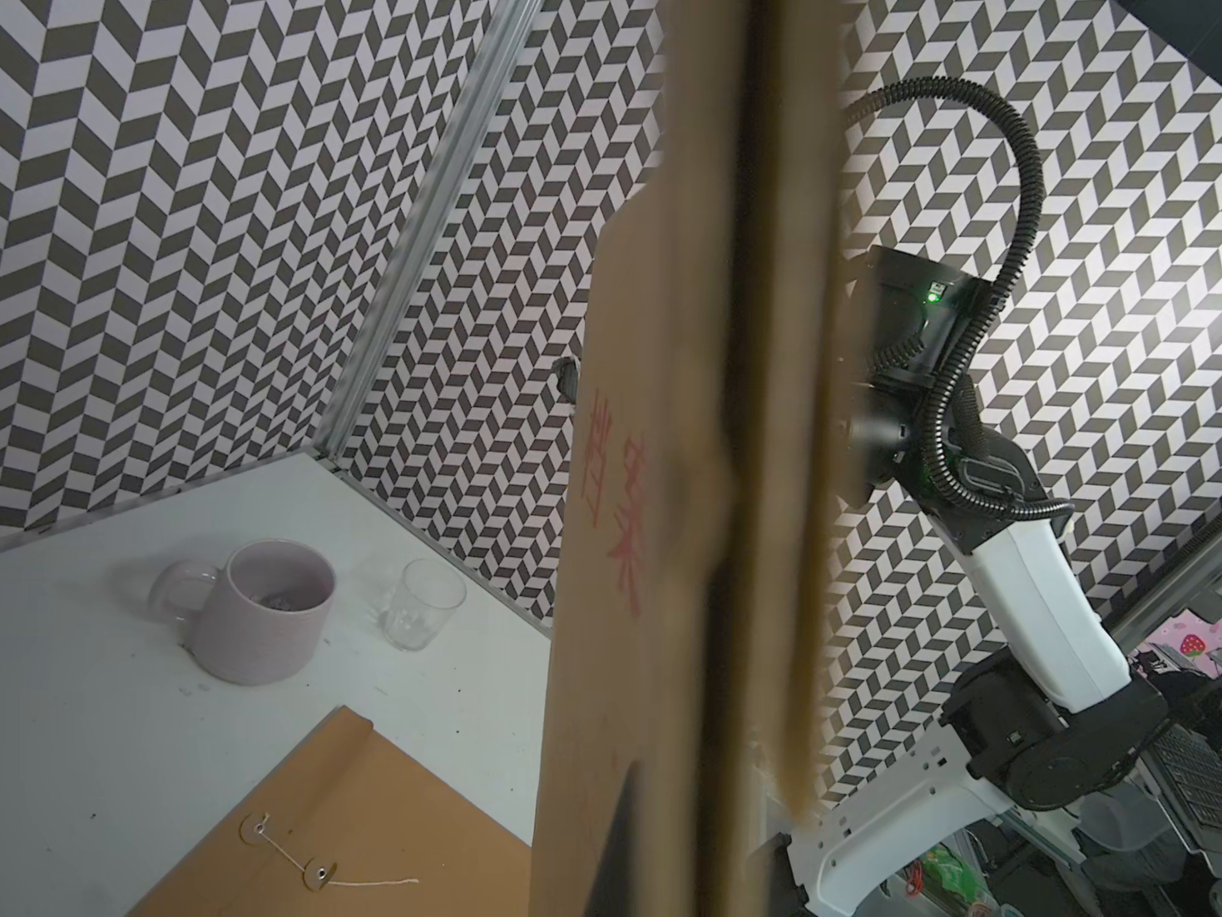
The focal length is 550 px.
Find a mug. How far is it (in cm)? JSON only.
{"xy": [254, 627], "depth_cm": 48.4}
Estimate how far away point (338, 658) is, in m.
0.578
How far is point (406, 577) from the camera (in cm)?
60.6
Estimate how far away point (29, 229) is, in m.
0.384
